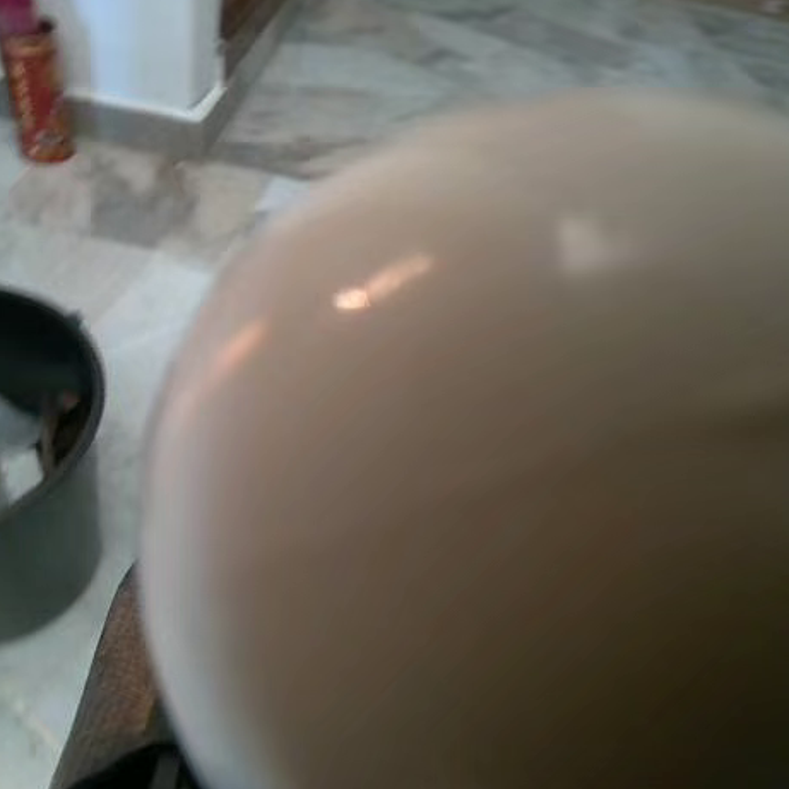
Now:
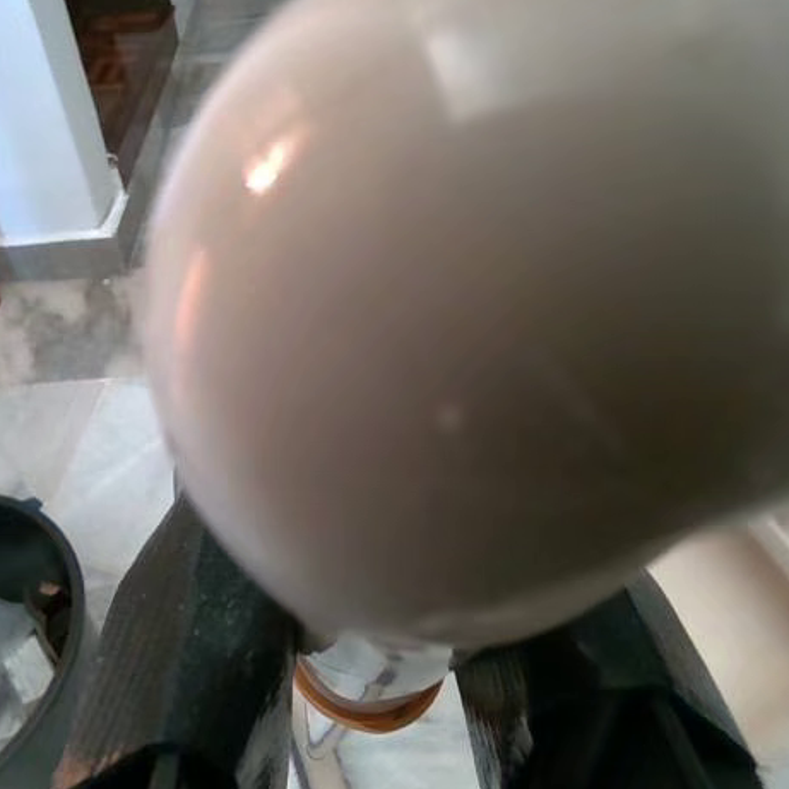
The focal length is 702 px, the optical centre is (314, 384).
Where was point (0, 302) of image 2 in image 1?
[75, 153]
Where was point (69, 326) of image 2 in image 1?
[134, 194]
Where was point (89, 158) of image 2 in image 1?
[200, 39]
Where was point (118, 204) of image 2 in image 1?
[213, 94]
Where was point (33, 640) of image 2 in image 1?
[33, 453]
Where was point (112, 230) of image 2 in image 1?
[200, 116]
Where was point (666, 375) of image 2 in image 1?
out of view
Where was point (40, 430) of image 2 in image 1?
[82, 279]
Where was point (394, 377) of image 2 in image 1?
out of view
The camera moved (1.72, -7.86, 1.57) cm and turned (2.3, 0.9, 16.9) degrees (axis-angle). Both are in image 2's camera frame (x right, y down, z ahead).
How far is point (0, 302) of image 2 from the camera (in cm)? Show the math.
Same point in image 1: (75, 153)
Lens distortion: small
With the camera's turn undone = (75, 153) rotated by (-2.3, -0.9, -16.9) degrees = (13, 262)
Shift in y = 262 − 302 = -40 px
Pixels from centre = 262 − 384 = -122 px
Depth = (focal length × move down − pixels from centre × move ahead) ÷ shift = (702 × (-7.86) − (-122) × 1.57) ÷ (-40) = (-5517.72 − (-191.54)) ÷ (-40) = -5326.18 ÷ (-40) = 133.2 cm
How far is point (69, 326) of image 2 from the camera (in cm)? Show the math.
Same point in image 1: (134, 194)
Lens distortion: small
With the camera's turn undone = (134, 194) rotated by (-2.3, -0.9, -16.9) degrees = (81, 284)
Shift in y = 284 − 326 = -42 px
Pixels from centre = 284 − 384 = -100 px
Depth = (focal length × move down − pixels from centre × move ahead) ÷ shift = (702 × (-7.86) − (-100) × 1.57) ÷ (-42) = (-5517.72 − (-157)) ÷ (-42) = -5360.72 ÷ (-42) = 127.6 cm
